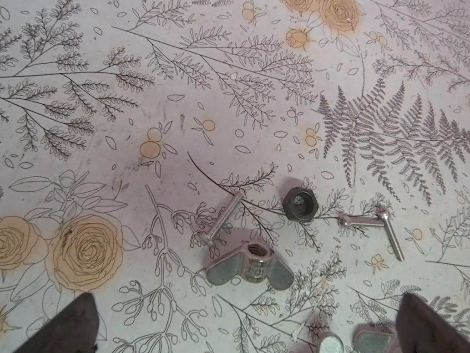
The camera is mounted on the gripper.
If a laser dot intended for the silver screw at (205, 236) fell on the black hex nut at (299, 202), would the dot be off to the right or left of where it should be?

right

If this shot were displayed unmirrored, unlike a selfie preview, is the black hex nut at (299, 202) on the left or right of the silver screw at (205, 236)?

right

